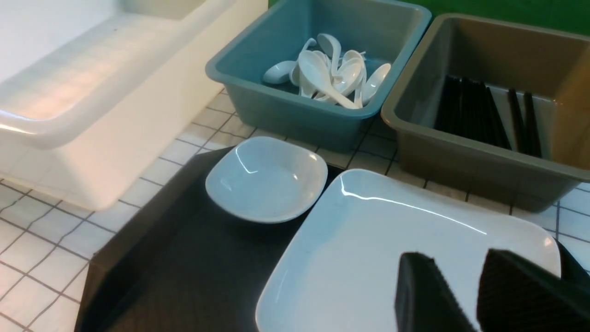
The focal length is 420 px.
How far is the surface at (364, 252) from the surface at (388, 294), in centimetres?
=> Estimated: 5.2 centimetres.
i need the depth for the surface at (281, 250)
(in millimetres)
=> The camera is 442 millimetres from the surface at (281, 250).
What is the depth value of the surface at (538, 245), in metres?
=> I'd say 0.427 metres.
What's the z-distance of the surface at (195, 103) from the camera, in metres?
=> Somewhere near 0.591 metres.
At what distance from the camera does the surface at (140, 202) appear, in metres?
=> The depth is 0.491 metres.
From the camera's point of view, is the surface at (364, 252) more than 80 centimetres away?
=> no
